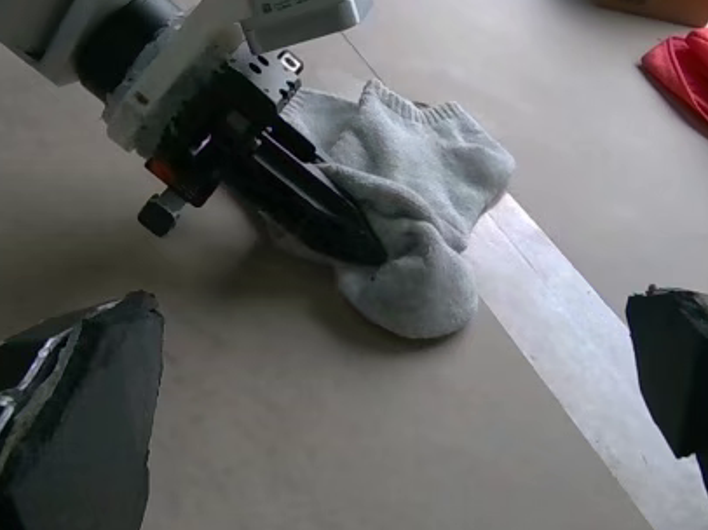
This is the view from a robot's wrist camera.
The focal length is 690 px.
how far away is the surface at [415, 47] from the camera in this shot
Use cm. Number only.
46.5

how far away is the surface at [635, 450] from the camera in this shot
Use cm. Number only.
26.9

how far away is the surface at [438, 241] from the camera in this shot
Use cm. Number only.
29.8

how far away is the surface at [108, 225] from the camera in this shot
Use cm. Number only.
28.6

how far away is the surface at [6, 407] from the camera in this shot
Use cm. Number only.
6.6

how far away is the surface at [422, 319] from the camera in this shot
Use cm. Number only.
28.5

